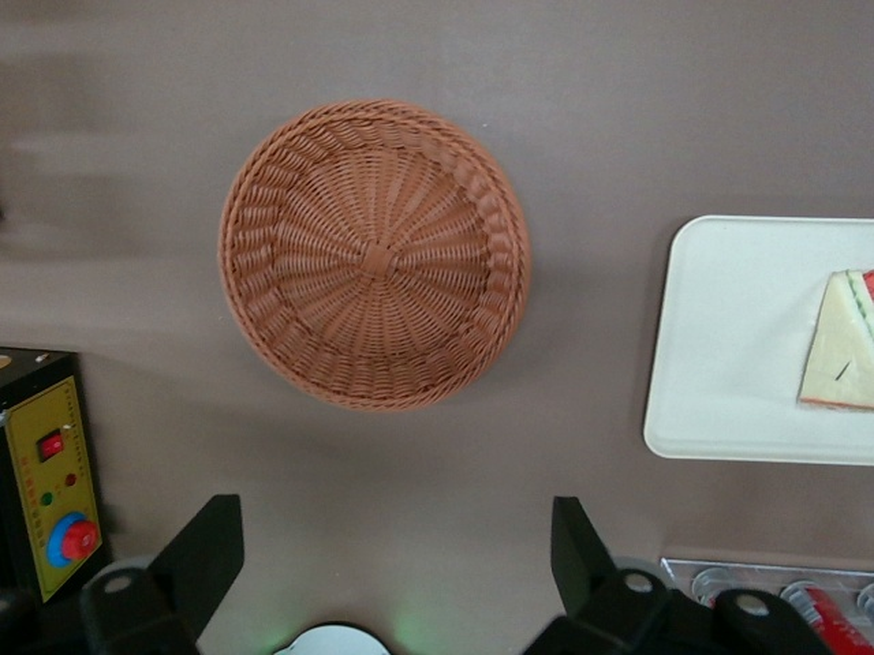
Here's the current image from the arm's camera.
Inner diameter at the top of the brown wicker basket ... 0.273 meters
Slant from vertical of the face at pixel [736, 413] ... 90°
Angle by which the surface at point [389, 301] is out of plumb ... 89°
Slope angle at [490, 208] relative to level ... 65°
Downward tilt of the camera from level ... 73°
